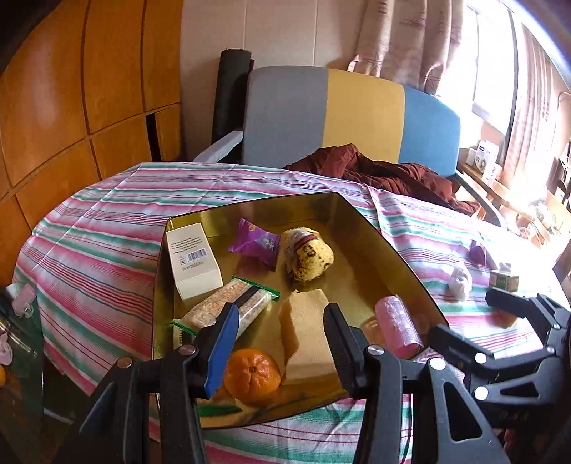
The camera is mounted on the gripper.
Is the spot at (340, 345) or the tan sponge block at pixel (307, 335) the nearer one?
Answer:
spot at (340, 345)
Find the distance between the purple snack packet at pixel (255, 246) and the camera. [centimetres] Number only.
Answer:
28.9
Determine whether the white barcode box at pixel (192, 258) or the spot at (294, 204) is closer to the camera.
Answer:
white barcode box at pixel (192, 258)
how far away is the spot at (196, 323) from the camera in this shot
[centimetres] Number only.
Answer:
18.0
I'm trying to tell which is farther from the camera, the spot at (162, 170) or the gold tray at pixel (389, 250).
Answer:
spot at (162, 170)
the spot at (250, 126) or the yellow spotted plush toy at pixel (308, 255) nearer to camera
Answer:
yellow spotted plush toy at pixel (308, 255)
